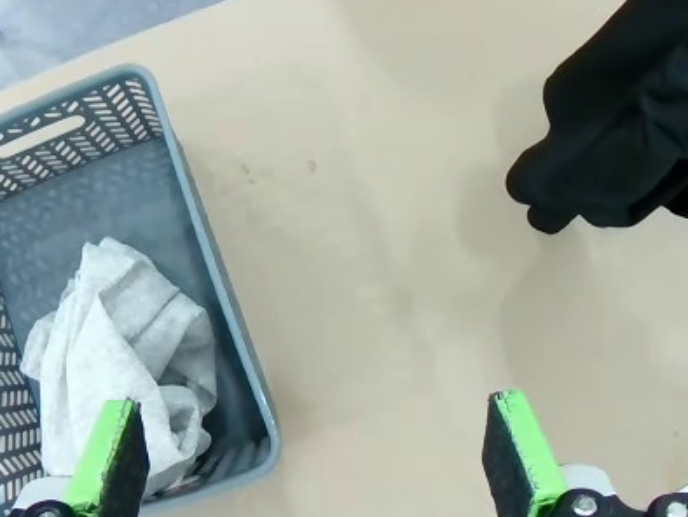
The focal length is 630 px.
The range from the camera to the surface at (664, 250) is 54 centimetres.
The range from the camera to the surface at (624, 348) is 53 centimetres.
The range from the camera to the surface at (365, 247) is 54 centimetres.
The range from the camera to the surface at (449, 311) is 53 centimetres.
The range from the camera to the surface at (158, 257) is 53 centimetres.
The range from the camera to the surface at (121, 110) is 47 centimetres.
